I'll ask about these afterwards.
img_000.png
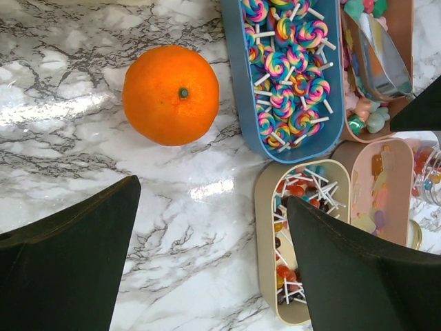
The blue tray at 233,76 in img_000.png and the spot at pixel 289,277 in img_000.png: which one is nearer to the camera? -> The blue tray at 233,76 in img_000.png.
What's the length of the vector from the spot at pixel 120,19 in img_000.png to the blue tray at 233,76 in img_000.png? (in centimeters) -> 10.9 cm.
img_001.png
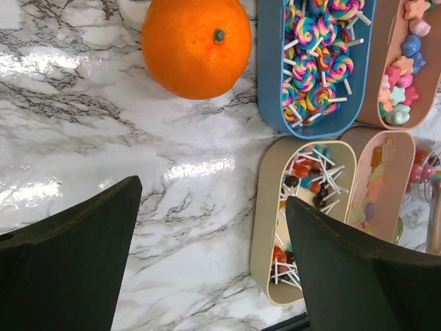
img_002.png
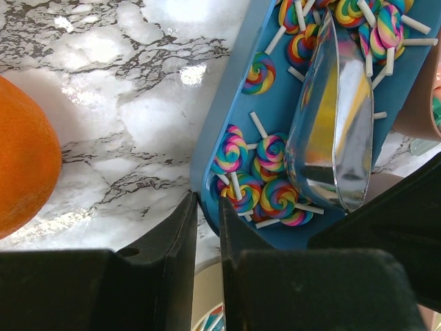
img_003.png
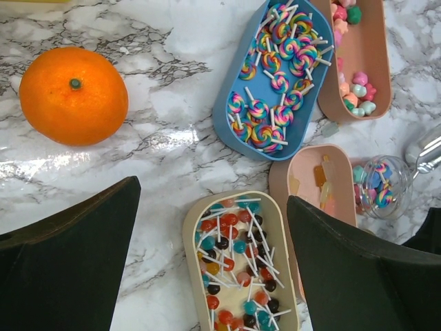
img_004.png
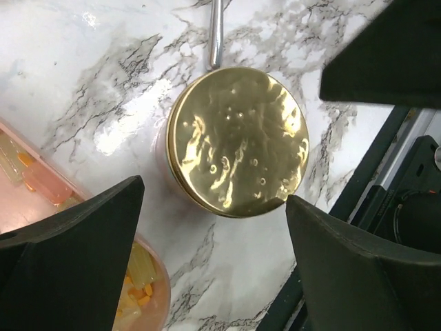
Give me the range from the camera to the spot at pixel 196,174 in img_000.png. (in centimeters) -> 27.3 cm.
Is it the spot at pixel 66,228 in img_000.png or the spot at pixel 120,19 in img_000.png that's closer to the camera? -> The spot at pixel 66,228 in img_000.png.
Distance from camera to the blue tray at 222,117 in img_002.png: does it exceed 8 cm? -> Yes.
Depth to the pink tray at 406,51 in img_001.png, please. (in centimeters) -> 31.7 cm.
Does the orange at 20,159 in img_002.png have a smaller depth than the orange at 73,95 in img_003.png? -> Yes.
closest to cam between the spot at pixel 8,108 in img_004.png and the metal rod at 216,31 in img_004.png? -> The spot at pixel 8,108 in img_004.png.
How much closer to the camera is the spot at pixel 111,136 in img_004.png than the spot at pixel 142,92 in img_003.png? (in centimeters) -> 8.6 cm.
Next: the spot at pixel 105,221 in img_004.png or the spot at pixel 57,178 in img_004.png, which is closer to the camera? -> The spot at pixel 105,221 in img_004.png.
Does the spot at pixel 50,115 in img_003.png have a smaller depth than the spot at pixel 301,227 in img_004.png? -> No.
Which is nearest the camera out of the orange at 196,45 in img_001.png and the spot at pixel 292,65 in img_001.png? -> The orange at 196,45 in img_001.png.
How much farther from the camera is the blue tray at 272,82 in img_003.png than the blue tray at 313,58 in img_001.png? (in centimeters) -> 6.9 cm.
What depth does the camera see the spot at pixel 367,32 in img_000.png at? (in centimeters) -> 26.3 cm.
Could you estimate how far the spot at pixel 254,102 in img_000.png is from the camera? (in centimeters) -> 23.4 cm.
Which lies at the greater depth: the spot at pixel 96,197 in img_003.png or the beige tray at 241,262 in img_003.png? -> The beige tray at 241,262 in img_003.png.
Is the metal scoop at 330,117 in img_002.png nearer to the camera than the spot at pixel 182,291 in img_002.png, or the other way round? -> The spot at pixel 182,291 in img_002.png.
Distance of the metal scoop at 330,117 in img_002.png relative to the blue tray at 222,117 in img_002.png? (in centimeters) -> 5.5 cm.
